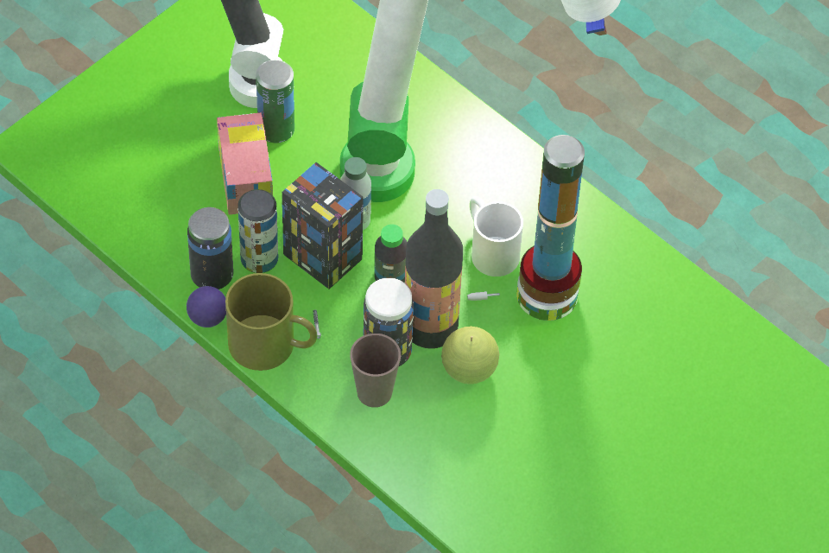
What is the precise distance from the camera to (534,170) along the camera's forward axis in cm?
399.4

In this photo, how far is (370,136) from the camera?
12.597 feet

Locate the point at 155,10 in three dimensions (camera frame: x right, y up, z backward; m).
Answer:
(-0.474, 0.485, -5.087)

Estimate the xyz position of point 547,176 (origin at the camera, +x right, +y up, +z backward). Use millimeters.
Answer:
(172, 130, -3615)

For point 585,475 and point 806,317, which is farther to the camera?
point 806,317

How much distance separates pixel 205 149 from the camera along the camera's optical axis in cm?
400.1

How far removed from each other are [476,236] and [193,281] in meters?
0.399

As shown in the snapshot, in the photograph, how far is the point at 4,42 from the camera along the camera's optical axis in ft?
16.526

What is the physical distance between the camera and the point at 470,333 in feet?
12.308

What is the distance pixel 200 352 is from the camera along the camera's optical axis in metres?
4.676

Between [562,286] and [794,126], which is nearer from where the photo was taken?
[562,286]

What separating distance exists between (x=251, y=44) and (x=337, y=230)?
34.3 centimetres

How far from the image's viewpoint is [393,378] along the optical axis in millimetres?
3711

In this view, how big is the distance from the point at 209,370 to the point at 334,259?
88.4 cm

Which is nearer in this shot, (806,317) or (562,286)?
(562,286)

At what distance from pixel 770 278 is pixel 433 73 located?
3.148 ft

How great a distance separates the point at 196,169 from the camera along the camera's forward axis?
3980 mm
